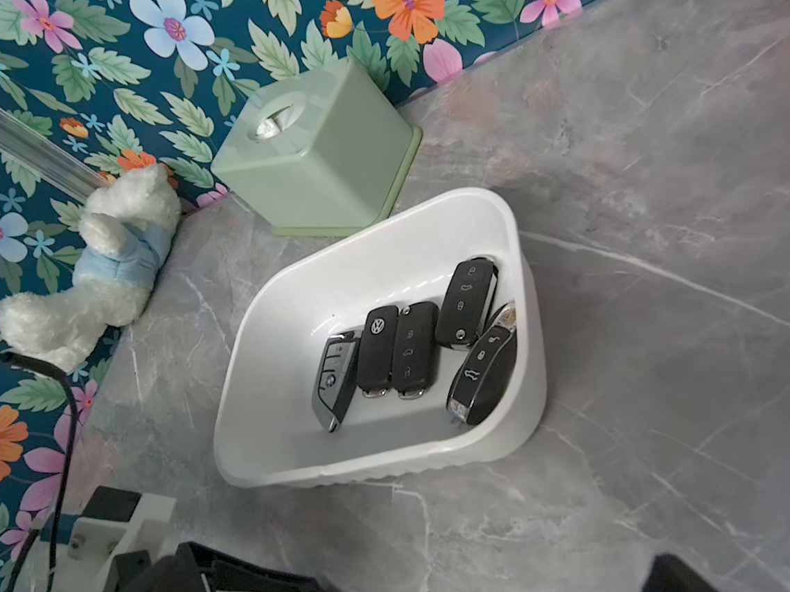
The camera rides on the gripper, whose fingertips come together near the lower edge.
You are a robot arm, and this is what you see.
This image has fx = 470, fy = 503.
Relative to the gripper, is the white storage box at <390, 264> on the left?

yep

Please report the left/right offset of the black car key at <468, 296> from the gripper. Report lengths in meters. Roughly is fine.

right: 0.04 m

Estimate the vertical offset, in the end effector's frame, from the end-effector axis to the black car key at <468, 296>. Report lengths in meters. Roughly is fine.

down: 0.04 m

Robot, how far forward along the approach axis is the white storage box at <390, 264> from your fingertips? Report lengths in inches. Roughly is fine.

11 in

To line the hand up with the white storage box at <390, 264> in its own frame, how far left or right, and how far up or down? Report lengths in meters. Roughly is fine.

left: 0.01 m and down: 0.04 m

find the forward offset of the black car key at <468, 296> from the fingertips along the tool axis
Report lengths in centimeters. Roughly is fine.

23 cm

